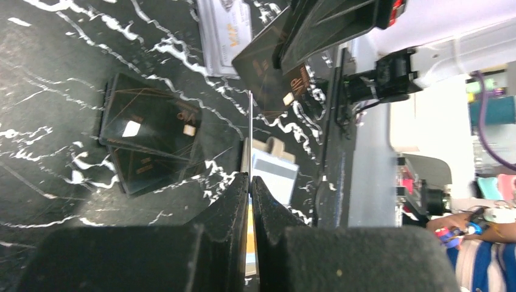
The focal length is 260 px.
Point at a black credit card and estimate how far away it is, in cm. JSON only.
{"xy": [151, 121], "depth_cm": 22.6}
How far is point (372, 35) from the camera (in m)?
0.777
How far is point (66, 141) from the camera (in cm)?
18.5
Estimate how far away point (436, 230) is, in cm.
104.0
